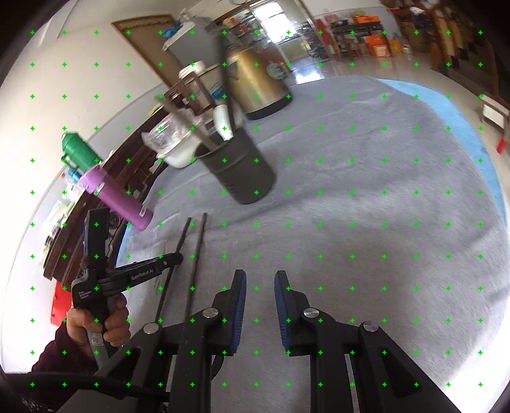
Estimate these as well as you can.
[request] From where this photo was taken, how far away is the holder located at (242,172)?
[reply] 24.2 cm
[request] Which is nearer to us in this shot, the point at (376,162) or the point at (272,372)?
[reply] the point at (272,372)
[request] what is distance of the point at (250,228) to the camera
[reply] 25.2 cm
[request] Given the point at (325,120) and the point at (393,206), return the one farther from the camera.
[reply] the point at (325,120)
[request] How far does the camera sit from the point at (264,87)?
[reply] 40.9 cm
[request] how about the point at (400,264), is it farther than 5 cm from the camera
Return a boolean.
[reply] true
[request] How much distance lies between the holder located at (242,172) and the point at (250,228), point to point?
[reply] 7.4 cm
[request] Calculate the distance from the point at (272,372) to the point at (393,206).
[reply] 19.7 cm
